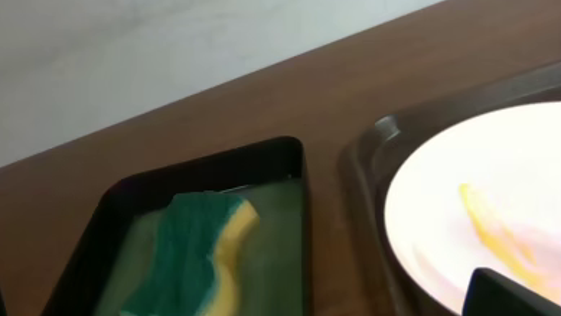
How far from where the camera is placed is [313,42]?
2.011 ft

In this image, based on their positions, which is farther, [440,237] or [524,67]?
[524,67]

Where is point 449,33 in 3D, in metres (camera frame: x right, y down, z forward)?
(0.184, -0.137, 0.524)

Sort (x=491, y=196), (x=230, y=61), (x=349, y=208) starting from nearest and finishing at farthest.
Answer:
(x=491, y=196) < (x=349, y=208) < (x=230, y=61)

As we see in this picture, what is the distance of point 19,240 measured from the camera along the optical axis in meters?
0.482

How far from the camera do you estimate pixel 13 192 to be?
1.910 feet

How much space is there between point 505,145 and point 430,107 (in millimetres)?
78

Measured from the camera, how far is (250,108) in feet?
1.782

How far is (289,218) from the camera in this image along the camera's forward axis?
366mm

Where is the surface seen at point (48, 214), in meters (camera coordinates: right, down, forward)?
(-0.260, 0.063, 0.505)

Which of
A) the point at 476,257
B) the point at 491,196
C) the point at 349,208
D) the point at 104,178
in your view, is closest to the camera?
the point at 476,257

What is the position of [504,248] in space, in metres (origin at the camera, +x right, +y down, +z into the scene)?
(0.129, 0.052, 0.286)

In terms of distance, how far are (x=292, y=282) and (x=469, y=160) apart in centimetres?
15.2

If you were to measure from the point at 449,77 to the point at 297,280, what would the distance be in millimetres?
257

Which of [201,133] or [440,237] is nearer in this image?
[440,237]

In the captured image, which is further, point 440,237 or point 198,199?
point 198,199

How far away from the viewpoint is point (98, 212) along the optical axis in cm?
38.7

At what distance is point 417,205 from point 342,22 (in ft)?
1.123

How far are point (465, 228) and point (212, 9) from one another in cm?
40.7

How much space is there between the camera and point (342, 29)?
1.992 ft

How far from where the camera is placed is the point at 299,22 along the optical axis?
596 mm

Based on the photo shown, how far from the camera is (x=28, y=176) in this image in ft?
1.994

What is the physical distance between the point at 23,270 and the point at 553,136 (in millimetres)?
460
